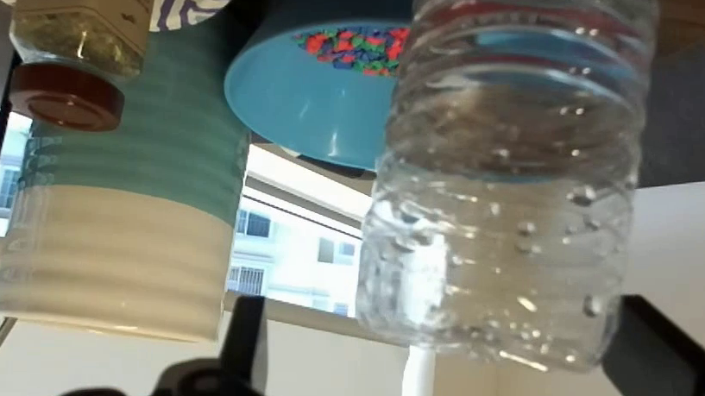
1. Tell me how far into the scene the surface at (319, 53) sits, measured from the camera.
I'd say 35.5 cm.
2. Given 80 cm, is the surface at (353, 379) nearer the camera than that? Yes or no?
no
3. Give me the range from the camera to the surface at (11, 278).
Approximately 29.7 cm.
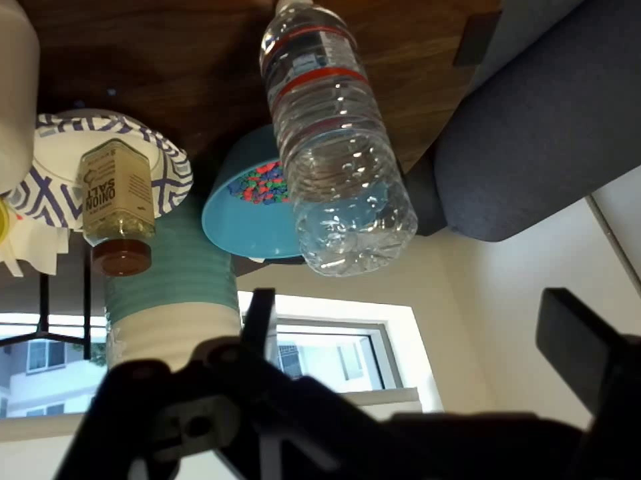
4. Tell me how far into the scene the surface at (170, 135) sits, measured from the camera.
I'd say 40.5 cm.
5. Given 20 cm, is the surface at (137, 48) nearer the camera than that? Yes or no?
no
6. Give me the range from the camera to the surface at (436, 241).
Approximately 153.7 cm.
